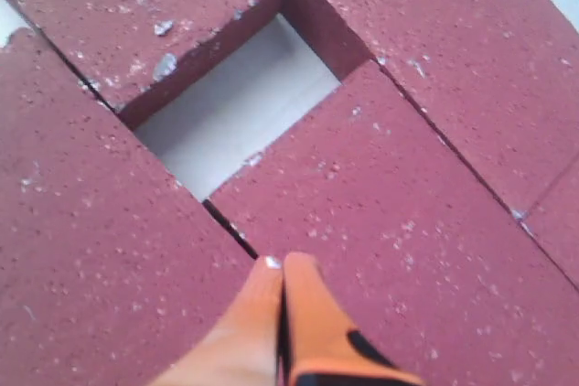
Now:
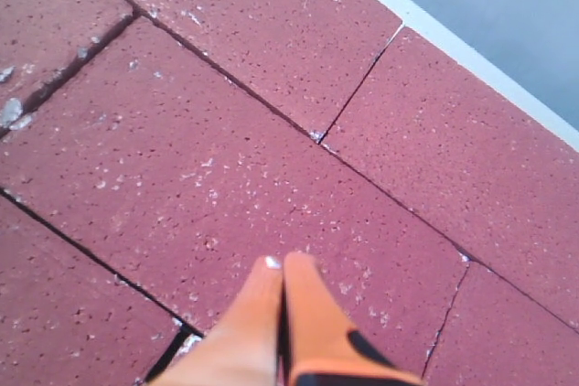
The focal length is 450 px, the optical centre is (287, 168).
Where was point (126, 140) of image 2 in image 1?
[340, 191]
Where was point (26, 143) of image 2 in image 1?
[255, 181]
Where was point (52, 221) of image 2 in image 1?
hidden
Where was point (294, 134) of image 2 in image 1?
[495, 208]
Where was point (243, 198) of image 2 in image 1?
[436, 269]
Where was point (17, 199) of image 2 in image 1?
[241, 235]
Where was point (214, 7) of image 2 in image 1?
[441, 58]
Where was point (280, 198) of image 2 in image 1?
[470, 274]
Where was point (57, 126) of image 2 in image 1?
[282, 168]
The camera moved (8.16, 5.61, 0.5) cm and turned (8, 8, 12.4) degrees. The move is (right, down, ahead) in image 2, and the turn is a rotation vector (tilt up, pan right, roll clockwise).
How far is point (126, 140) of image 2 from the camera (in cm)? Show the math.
Same point in image 1: (340, 191)
Lens distortion: small
With the camera's turn undone = (340, 191) rotated by (-8, -8, -12.4) degrees = (288, 249)
Shift in x = 288 - 126 = 162 px
Pixels from centre = 288 - 287 = 1 px
Depth = (focal length × move right - pixels from centre × move ahead) / shift = (450 × 8.16 - 1 × 0.5) / 162 = (3672 - 0.5) / 162 = 3671.5 / 162 = 22.7 cm
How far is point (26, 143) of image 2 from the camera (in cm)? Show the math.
Same point in image 1: (255, 181)
Lens distortion: small
With the camera's turn undone = (255, 181) rotated by (-8, -8, -12.4) degrees = (201, 259)
Shift in x = 201 - 26 = 175 px
Pixels from centre = 201 - 287 = -86 px
Depth = (focal length × move right - pixels from centre × move ahead) / shift = (450 × 8.16 - (-86) × 0.5) / 175 = (3672 - (-43)) / 175 = 3715 / 175 = 21.2 cm
